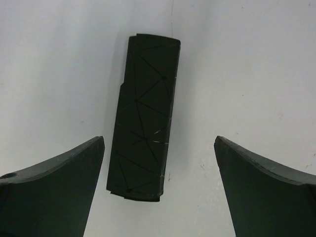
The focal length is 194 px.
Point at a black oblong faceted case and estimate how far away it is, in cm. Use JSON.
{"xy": [148, 99], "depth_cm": 18.8}
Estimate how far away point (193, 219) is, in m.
0.216
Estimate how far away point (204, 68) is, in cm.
21.9
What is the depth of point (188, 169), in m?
0.217
